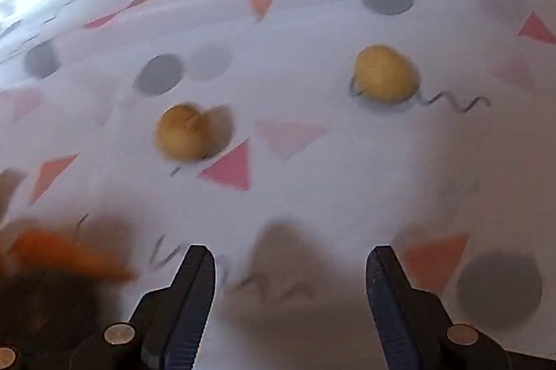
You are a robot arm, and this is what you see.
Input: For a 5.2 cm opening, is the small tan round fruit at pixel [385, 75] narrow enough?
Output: yes
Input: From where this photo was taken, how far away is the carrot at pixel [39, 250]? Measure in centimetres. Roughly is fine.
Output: 14 cm
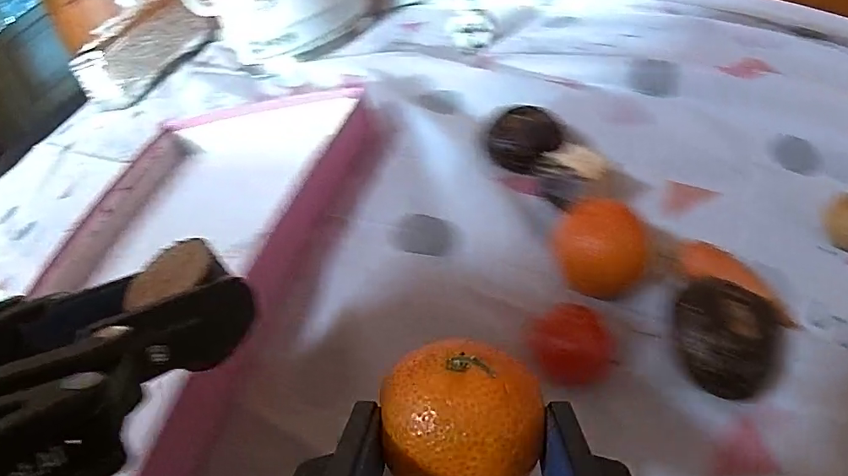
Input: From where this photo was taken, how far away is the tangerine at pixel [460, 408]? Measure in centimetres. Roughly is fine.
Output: 10 cm
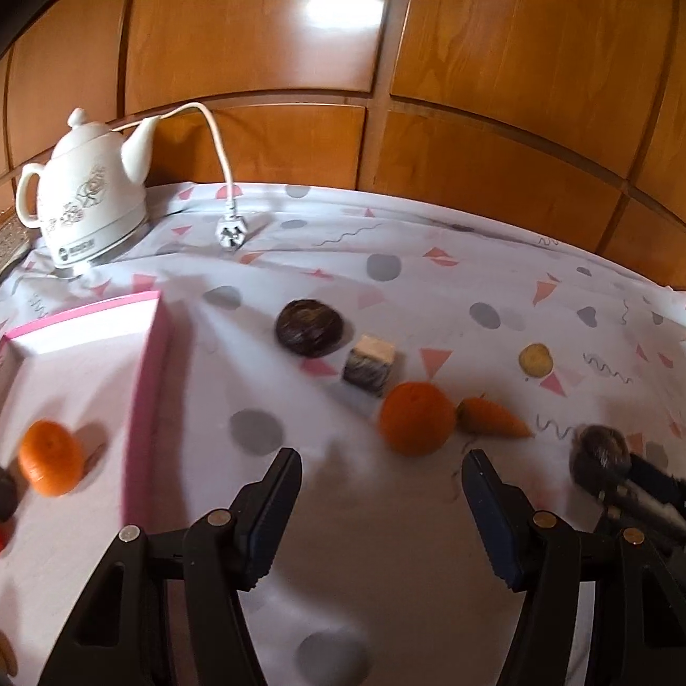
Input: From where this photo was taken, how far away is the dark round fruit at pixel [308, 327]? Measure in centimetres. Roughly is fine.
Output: 19 cm
